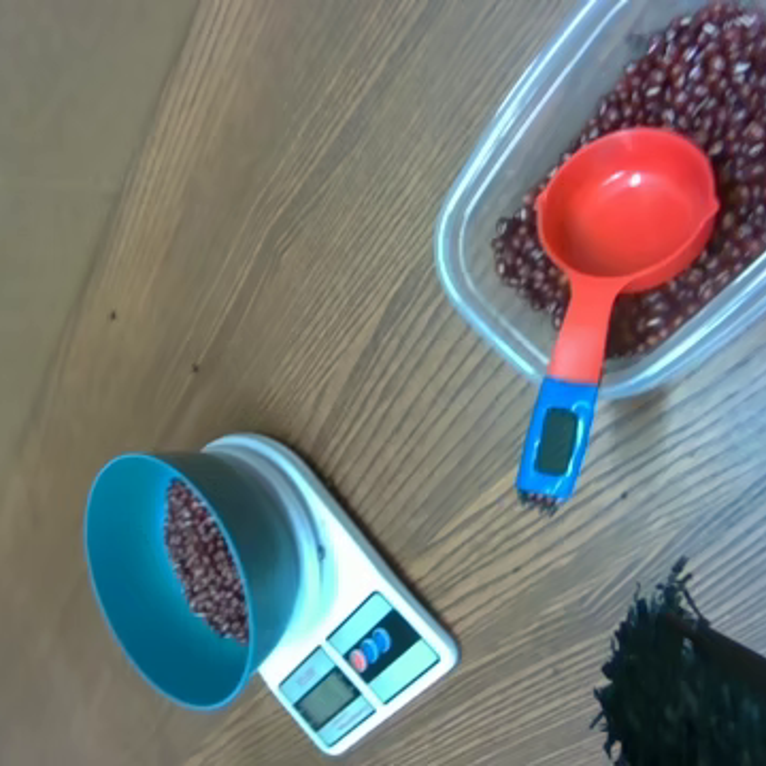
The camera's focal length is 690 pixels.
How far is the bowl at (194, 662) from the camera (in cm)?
45.3
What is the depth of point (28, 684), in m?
0.85
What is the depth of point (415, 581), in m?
0.43
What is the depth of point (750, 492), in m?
0.30
